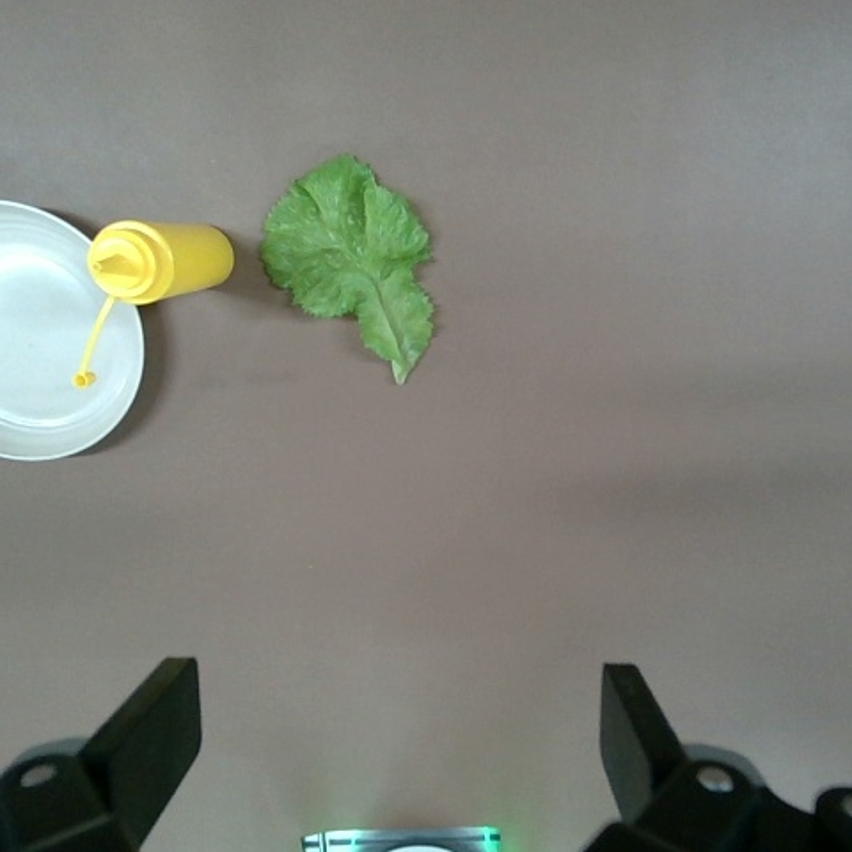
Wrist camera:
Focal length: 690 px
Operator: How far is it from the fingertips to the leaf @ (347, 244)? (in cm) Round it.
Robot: 41 centimetres
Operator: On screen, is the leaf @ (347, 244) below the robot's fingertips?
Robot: no
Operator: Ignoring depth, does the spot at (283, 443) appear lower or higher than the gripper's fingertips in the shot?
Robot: higher
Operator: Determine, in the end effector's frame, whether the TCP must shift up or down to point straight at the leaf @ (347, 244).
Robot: up
